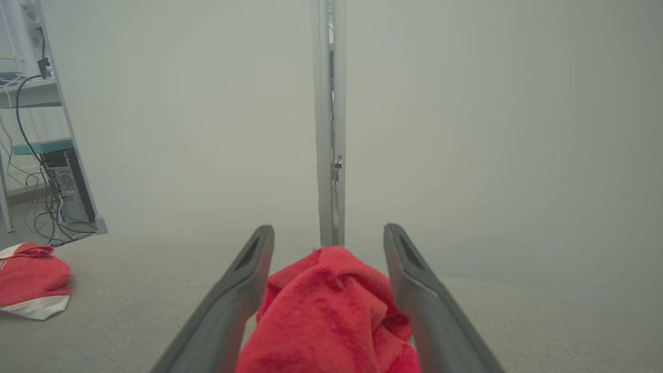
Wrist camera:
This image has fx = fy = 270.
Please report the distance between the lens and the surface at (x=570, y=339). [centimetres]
28.1
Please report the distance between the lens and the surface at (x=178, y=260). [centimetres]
44.6
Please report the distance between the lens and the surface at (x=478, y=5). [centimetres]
52.1
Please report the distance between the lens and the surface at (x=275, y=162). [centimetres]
73.3
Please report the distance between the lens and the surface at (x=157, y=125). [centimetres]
81.7
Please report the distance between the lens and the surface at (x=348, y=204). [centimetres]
71.4
